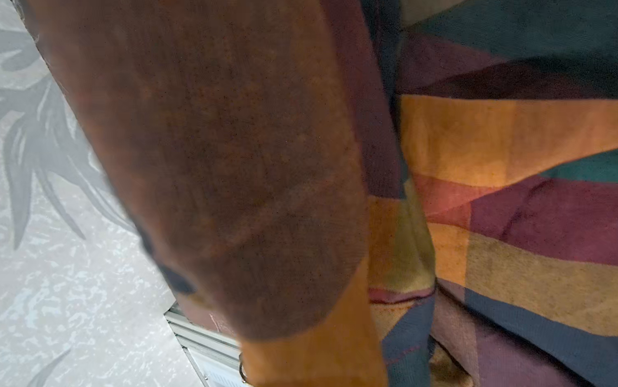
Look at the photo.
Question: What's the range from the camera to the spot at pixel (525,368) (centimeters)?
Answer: 15.2 cm

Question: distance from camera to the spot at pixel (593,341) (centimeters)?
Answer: 12.0 cm

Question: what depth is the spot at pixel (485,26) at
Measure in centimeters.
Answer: 9.7 cm

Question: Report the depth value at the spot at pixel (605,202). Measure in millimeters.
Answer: 97 mm

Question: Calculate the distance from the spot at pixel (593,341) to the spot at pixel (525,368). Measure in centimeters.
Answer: 4.4 cm

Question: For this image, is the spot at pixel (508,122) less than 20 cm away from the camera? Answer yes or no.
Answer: yes

